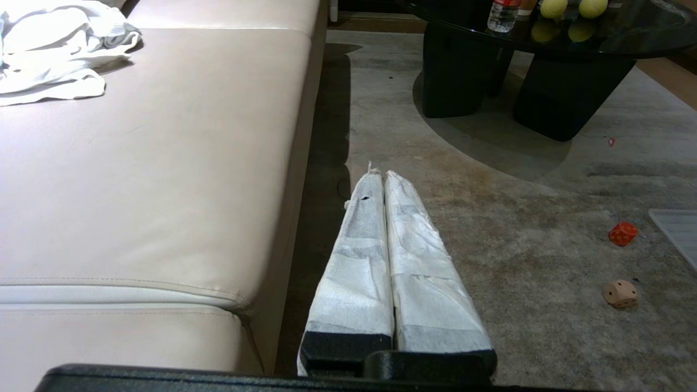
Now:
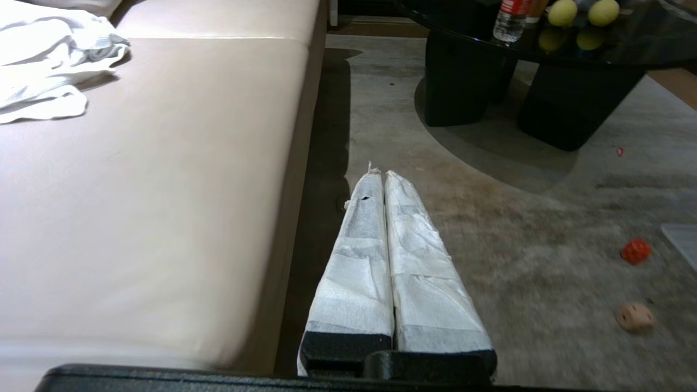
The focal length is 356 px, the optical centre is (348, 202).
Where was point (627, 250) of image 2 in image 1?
[615, 232]
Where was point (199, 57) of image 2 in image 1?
[208, 45]
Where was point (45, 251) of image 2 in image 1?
[77, 211]
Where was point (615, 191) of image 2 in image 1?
[605, 179]
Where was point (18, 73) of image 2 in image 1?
[40, 57]
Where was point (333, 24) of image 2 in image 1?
[333, 19]
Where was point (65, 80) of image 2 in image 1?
[85, 64]
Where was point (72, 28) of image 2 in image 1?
[88, 16]
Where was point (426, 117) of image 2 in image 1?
[424, 109]
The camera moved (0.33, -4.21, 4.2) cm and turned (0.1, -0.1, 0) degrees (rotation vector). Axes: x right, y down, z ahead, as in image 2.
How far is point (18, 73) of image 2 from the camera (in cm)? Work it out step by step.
In image 1: (40, 57)
Lens distortion: small
With the camera's turn undone = (40, 57) rotated by (-0.1, 0.1, 0) degrees = (41, 58)
Parallax in x = 41 - 18 = 23 px
Pixels from centre = 41 - 348 = -307 px
Depth = (focal length * move right - pixels from centre * move ahead) / parallax = (356 * 0.33 - (-307) * 4.2) / 23 = (117.48 - (-1289.4)) / 23 = 1406.88 / 23 = 61.2 cm
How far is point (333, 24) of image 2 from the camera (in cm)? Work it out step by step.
In image 1: (333, 19)
Lens distortion: small
With the camera's turn undone = (333, 19) rotated by (-0.1, 0.1, 0) degrees = (334, 20)
Parallax in y = 20 - 24 = -4 px, too small to triangulate
Depth ~ 207.7 cm
